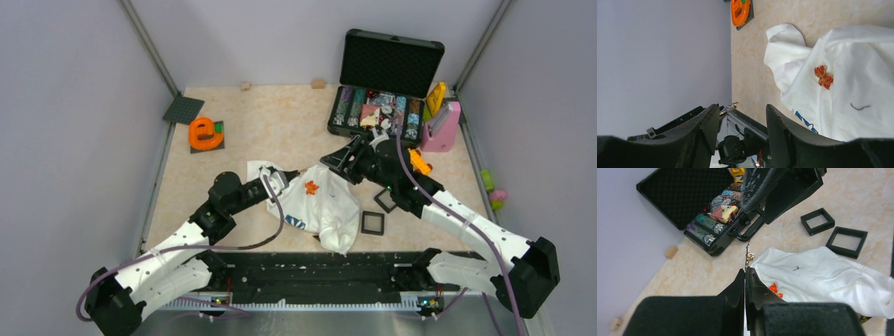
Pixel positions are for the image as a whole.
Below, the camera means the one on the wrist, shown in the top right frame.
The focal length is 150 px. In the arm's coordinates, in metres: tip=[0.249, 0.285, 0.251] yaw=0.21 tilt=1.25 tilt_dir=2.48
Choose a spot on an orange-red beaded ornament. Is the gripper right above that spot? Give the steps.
Orange-red beaded ornament: at (824, 76)
Going straight down, the gripper lands at: (838, 96)
Offset right in the image ≈ -0.039 m
Offset up in the image ≈ 0.030 m
Image right, in the arm's axes = (cos(yaw), sin(yaw)) = (cos(0.21), sin(0.21)) = (0.978, 0.208)
Image up, in the arm's axes = (-sin(yaw), cos(yaw)) = (-0.208, 0.978)
Move = offset right × image right + offset up × image up = -0.039 × (0.978, 0.208) + 0.030 × (-0.208, 0.978) = (-0.044, 0.021) m
Goal = tip + move = (0.249, 0.285) + (-0.044, 0.021) = (0.205, 0.306) m
Length of the move = √((-0.044)² + 0.021²) = 0.049 m
Lined up (within 0.02 m)? 0.049 ≥ 0.02, so no
